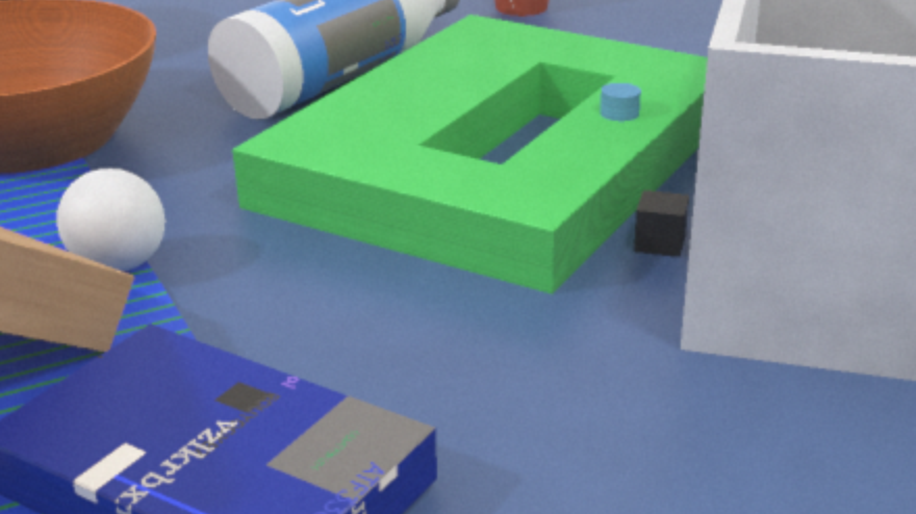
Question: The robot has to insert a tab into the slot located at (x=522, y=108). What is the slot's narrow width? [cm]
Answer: 4

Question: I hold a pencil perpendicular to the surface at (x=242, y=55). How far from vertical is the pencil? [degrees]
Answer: 90

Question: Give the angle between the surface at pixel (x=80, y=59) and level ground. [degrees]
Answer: 57

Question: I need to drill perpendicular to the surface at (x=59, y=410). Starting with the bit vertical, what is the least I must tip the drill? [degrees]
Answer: 0

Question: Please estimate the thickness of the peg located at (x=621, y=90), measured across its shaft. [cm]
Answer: 2

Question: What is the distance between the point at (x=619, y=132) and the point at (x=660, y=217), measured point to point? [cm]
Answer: 7

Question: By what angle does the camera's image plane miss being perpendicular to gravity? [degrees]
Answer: 61

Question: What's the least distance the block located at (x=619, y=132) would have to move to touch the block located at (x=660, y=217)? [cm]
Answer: 1

